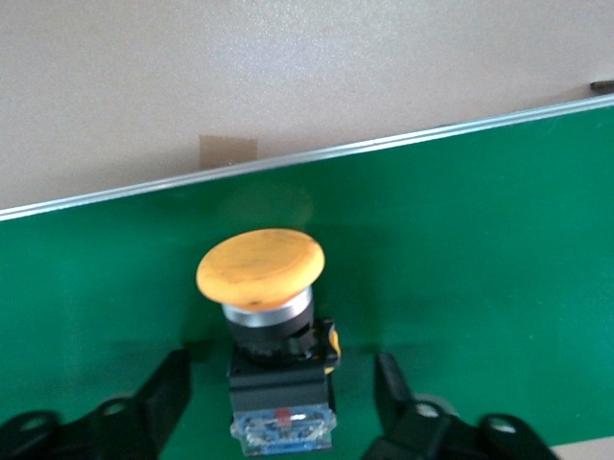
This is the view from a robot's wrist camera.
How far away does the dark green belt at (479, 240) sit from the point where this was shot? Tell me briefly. Estimated at 13.5 cm.
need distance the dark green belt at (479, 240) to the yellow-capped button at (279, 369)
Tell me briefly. Straight line: 8.4 cm.
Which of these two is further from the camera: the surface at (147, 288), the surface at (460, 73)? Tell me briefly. The more distant is the surface at (460, 73).
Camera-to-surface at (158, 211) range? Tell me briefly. Approximately 12.6 cm.
